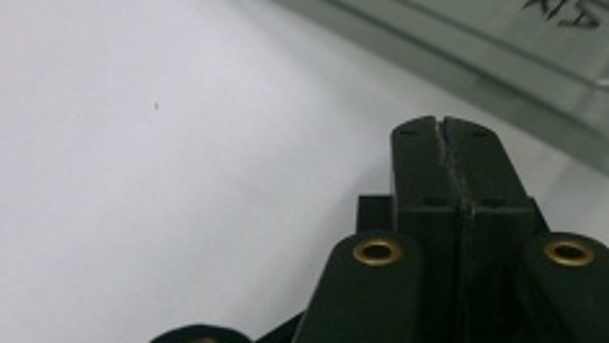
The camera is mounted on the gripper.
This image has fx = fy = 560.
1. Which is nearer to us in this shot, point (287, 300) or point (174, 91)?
Point (287, 300).
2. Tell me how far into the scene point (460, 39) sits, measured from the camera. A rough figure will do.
~0.12 m.
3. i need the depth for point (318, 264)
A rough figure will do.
~0.12 m.
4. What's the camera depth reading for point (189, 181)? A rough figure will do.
~0.13 m.
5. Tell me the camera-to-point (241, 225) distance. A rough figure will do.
~0.12 m.
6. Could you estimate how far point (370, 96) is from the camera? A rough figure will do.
~0.13 m.
